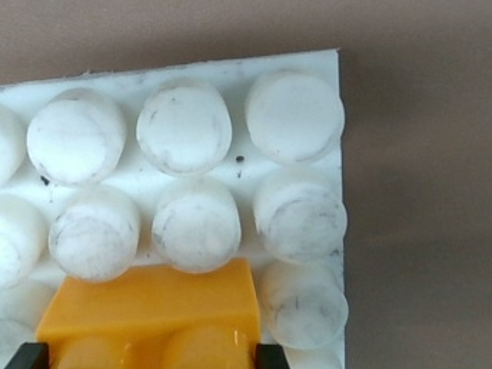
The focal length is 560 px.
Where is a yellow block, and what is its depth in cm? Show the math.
Position in the image: (155, 341)
Endpoints: (50, 367), (253, 350)
Span in the image = √((253 - 50)² + (367 - 350)²) = 204 px
Real span ≈ 5.3 cm
Distance from the camera = focal length · real span / span in the image = 560 · 5.3 / 204 = 14.5 cm
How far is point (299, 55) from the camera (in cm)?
16.4
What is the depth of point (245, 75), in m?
0.16
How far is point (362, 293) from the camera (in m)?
0.20
